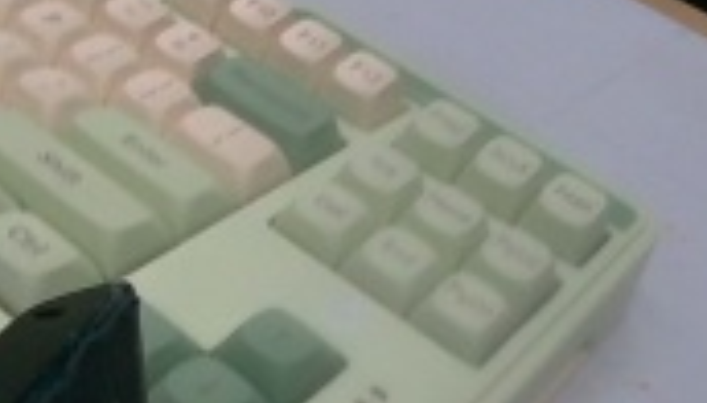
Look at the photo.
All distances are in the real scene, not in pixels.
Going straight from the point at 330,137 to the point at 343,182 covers 0.7 inches.
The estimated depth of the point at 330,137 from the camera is 8.8 inches.
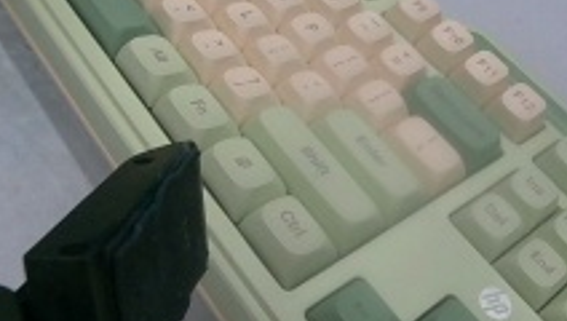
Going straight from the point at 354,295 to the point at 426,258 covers 1.1 inches.
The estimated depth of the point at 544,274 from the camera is 6.3 inches.
